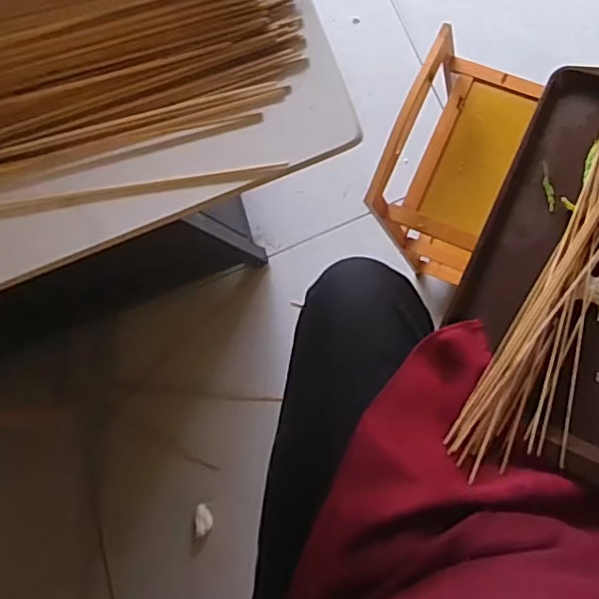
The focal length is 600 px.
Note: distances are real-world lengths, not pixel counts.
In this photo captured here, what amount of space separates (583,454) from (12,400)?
37.91 inches

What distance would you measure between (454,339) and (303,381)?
15.4 centimetres

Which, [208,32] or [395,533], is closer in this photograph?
[208,32]

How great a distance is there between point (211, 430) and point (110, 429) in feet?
0.555

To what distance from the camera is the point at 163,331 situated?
47.15 inches

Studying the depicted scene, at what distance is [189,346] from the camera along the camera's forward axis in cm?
118.1

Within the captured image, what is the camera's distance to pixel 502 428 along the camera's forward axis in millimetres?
596

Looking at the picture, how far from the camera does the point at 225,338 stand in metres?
1.162

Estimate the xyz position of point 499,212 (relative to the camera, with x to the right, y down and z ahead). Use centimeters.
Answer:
(22.1, -9.5, 63.4)

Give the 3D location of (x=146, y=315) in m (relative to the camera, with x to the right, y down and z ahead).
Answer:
(-0.247, 0.006, 1.208)

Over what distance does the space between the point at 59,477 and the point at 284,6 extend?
3.456 ft

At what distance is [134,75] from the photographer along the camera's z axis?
425 mm

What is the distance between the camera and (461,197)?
2.183 ft

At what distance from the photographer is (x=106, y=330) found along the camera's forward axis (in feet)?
4.002

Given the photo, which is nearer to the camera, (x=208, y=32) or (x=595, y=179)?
(x=208, y=32)

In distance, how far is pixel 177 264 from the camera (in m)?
1.181

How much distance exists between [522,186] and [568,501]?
12.39 inches

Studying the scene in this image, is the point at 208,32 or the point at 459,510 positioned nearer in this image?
the point at 208,32

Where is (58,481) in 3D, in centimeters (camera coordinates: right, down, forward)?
(-37.2, 27.6, 127.2)

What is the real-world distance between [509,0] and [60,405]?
1137 mm

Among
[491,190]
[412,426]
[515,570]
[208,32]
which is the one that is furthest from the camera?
[491,190]

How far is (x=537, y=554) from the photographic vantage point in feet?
1.639

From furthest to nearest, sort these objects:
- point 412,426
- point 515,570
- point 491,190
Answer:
point 491,190 → point 412,426 → point 515,570
